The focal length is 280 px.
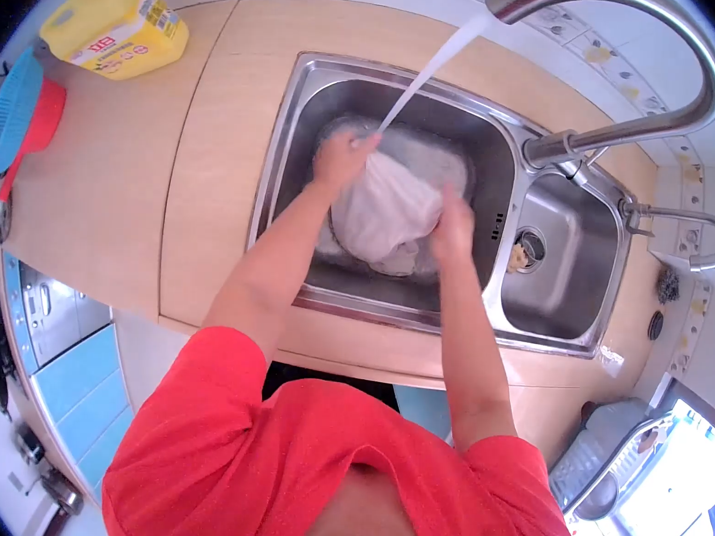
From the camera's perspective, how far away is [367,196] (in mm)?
463

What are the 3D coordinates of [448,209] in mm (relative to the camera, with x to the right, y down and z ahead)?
(130, -85, 385)

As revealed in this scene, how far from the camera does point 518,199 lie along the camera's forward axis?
1.281 ft

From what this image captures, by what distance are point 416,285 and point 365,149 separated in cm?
29.2

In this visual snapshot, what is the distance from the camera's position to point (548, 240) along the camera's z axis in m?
0.549

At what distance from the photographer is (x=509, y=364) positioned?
439mm

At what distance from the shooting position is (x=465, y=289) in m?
0.351

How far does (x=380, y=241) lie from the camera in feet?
1.570

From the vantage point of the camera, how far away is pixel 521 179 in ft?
1.261

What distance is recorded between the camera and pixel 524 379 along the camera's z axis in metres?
0.442

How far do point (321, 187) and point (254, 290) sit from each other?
0.579 feet

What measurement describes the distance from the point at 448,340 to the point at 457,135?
1.331 feet

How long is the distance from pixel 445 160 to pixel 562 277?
389 millimetres

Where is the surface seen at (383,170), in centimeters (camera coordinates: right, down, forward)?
(4.0, -15.2, 42.2)

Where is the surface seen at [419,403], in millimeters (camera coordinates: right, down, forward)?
(220, 480, 901)

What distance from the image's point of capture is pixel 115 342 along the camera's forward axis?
124.3 cm
